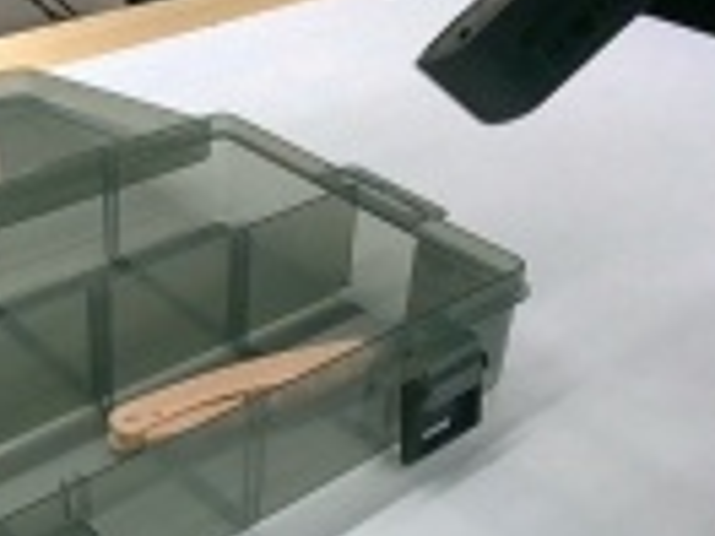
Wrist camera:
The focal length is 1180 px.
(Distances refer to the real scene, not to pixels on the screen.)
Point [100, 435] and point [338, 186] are 4.3 in apart.
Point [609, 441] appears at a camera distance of 13.0 in.
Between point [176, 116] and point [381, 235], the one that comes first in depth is point [381, 235].
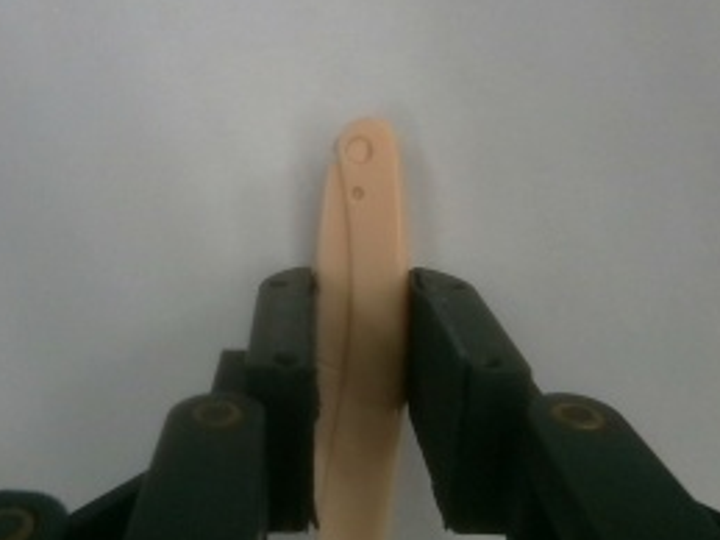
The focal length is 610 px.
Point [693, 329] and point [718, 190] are 1.1 in apart.
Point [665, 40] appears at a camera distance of 4.8 in.
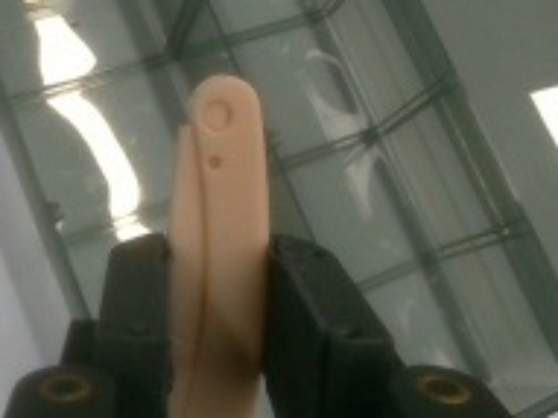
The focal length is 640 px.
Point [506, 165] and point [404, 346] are 3.2 in apart.
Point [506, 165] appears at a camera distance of 10.0 in.
